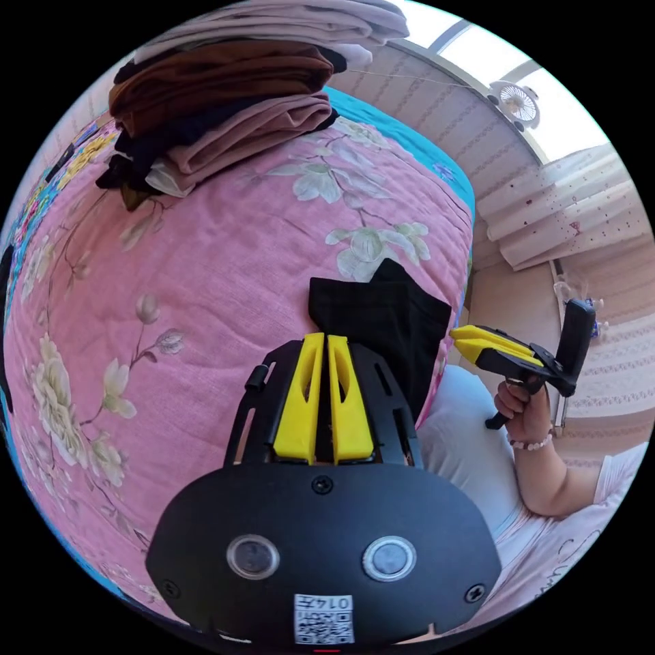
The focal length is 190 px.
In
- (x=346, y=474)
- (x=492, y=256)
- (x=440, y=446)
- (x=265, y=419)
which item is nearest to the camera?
(x=346, y=474)

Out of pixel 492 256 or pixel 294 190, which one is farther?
pixel 492 256

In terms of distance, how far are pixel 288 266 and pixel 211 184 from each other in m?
0.153

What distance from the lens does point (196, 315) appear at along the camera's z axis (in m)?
0.142

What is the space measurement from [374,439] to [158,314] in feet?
0.625

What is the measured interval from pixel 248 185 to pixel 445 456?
45.5 centimetres

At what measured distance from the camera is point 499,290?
1019 millimetres

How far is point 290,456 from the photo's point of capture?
5.9 cm

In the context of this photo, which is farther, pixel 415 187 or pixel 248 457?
pixel 415 187

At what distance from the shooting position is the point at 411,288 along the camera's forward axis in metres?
0.210

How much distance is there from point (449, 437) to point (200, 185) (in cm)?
48.2

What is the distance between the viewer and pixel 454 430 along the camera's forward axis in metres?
0.236

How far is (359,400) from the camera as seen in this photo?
79mm

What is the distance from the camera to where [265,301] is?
163 mm

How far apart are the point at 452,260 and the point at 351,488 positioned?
322 millimetres

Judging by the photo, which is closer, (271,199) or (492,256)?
(271,199)

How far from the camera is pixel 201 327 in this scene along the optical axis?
0.142m

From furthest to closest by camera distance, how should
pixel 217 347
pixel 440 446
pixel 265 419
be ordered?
1. pixel 440 446
2. pixel 217 347
3. pixel 265 419

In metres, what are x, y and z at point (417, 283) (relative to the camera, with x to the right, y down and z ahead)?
(0.108, -0.065, 0.222)

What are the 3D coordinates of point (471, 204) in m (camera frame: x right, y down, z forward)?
(0.371, -0.347, 0.356)

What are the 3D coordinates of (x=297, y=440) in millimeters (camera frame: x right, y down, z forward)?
(-12, 38, 63)

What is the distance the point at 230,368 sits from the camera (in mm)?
146

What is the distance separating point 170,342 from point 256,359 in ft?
0.260
